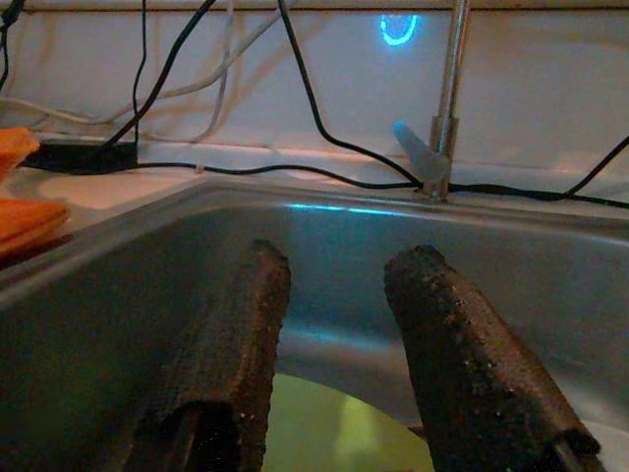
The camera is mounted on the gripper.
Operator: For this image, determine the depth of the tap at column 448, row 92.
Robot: It's about 41.1 centimeters away.
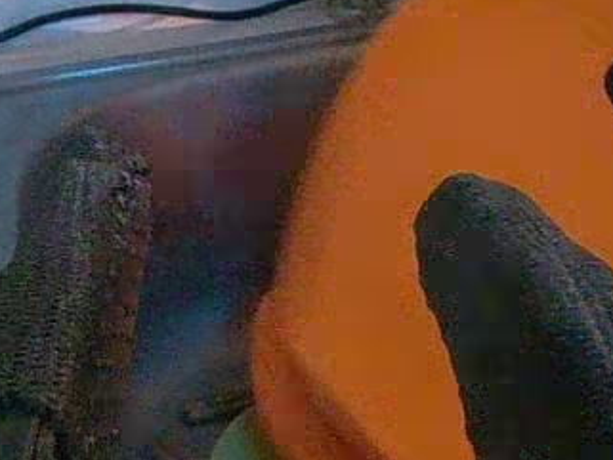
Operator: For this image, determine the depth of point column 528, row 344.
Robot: It's about 7.9 centimeters away.
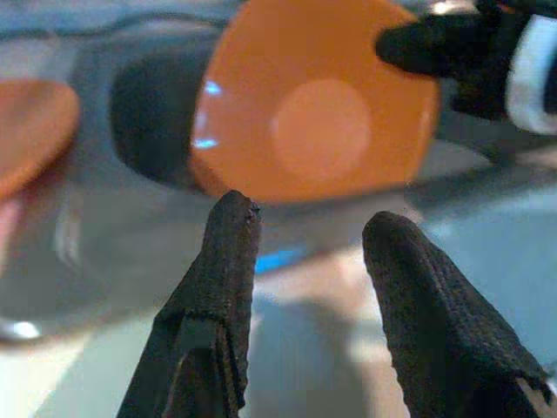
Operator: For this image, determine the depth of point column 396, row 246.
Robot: It's about 8.5 centimeters away.
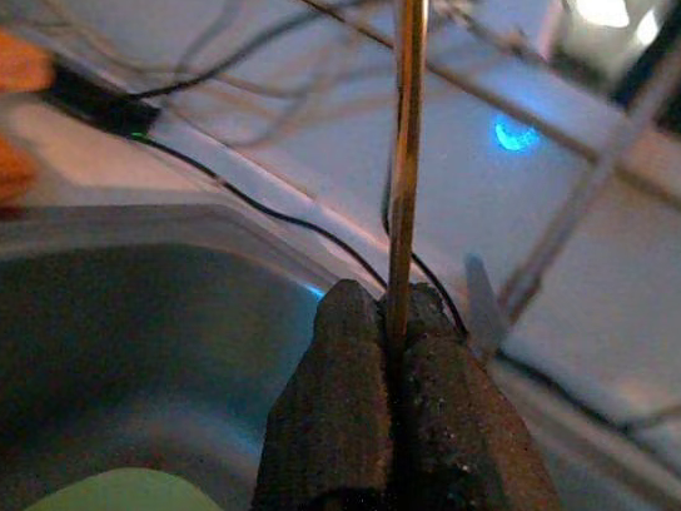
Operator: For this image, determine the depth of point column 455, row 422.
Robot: It's about 6.1 centimeters away.
